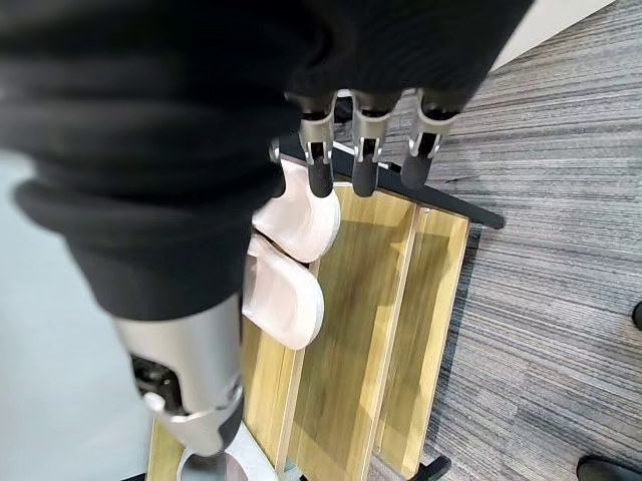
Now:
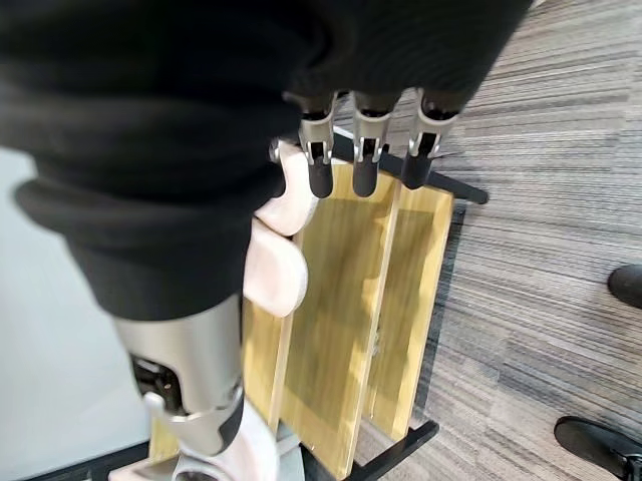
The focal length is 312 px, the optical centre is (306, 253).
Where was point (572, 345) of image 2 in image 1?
[595, 379]
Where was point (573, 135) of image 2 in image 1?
[593, 162]
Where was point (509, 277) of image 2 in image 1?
[526, 305]
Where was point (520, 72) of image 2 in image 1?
[537, 99]
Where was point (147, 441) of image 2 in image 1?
[144, 473]
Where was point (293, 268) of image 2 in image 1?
[309, 297]
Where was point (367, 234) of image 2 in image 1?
[382, 259]
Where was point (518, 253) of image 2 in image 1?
[536, 280]
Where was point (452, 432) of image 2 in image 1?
[466, 469]
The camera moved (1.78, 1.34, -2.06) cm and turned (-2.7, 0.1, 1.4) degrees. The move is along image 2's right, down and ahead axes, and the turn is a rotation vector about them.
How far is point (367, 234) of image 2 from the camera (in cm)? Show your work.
Match in image 1: (382, 259)
Lens distortion: small
With the camera's turn undone = (382, 259) rotated by (2.7, -0.1, -1.4) degrees = (381, 242)
Parallax in x = 381 − 367 = 14 px
Pixels from centre = 381 − 306 = 75 px
Depth = (focal length × move right − pixels from centre × move ahead) ÷ parallax = (312 × 1.78 − 75 × (-2.06)) ÷ 14 = (555.36 − (-154.5)) ÷ 14 = 709.86 ÷ 14 = 50.7 cm
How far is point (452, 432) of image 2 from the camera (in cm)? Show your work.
Match in image 1: (466, 469)
Lens distortion: small
With the camera's turn undone = (466, 469) rotated by (2.7, -0.1, -1.4) degrees = (465, 444)
Parallax in x = 465 − 452 = 13 px
Pixels from centre = 465 − 306 = 159 px
Depth = (focal length × move right − pixels from centre × move ahead) ÷ parallax = (312 × 1.78 − 159 × (-2.06)) ÷ 13 = (555.36 − (-327.54)) ÷ 13 = 882.9 ÷ 13 = 67.9 cm
